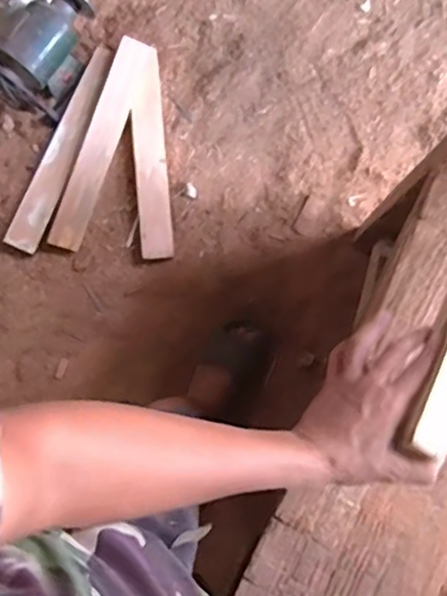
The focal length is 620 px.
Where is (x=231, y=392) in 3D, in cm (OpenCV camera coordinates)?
(1.7, 20.1, 135.7)

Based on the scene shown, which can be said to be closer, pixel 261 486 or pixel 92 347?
pixel 261 486

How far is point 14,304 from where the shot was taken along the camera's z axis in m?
1.383

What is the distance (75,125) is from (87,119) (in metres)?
0.030

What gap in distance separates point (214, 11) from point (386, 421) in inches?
49.63

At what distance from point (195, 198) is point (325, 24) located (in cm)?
55.1

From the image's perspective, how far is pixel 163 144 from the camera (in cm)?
143.2

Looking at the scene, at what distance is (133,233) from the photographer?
56.45 inches

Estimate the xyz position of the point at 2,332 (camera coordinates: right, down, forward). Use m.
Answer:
(-0.478, 0.073, 1.369)

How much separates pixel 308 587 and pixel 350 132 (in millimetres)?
1064

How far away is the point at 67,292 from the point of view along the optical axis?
140.9cm

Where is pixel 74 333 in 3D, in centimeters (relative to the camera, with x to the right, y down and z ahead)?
(-32.8, 7.6, 139.0)

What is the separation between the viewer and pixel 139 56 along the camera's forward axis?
137.0cm

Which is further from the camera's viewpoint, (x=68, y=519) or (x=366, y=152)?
(x=366, y=152)

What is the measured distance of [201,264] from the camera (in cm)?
144.0

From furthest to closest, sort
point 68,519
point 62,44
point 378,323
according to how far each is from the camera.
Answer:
point 62,44 → point 378,323 → point 68,519

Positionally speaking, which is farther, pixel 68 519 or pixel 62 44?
pixel 62 44

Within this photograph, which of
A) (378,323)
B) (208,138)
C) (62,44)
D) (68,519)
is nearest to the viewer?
(68,519)

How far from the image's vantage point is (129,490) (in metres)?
0.467

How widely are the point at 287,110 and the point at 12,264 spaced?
2.411 ft

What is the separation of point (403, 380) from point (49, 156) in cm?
105.5

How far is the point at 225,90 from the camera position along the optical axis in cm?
148.3

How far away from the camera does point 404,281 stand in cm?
74.7
